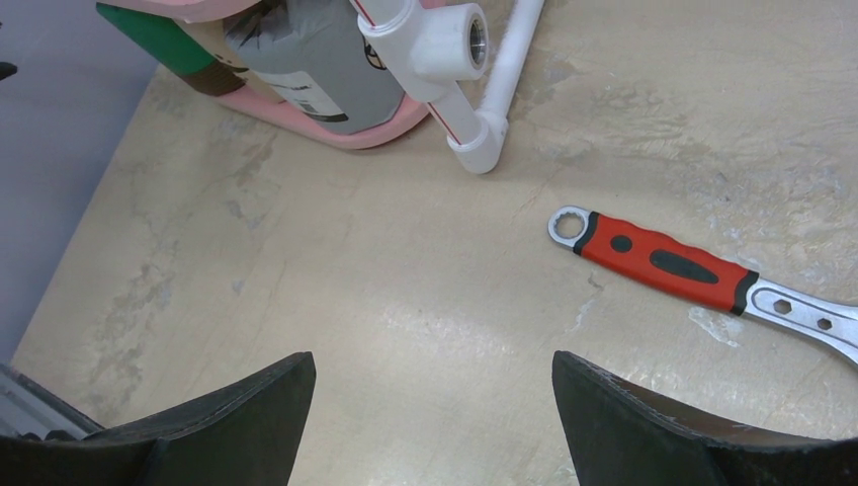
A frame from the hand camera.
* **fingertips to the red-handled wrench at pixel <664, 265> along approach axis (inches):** 4.6
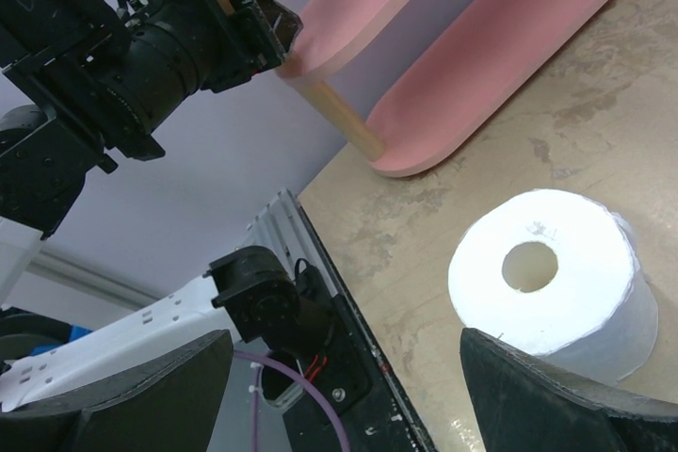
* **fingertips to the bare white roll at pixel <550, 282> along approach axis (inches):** 3.0
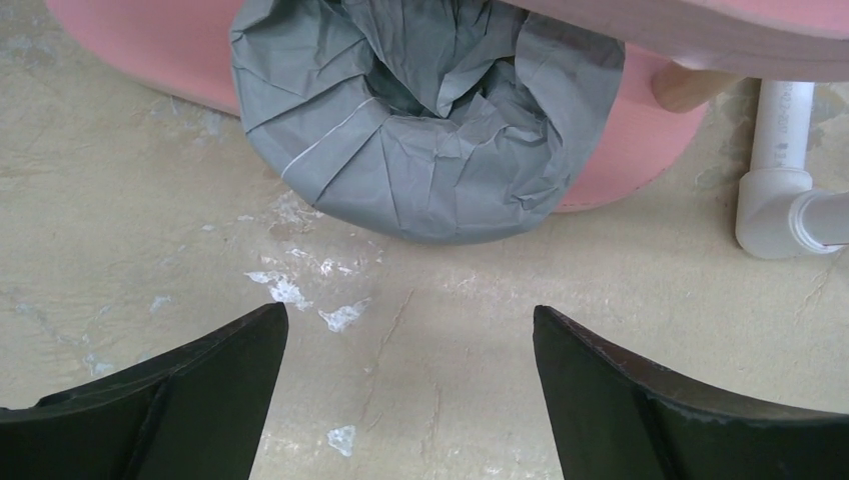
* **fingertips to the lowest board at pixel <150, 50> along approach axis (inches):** 6.2
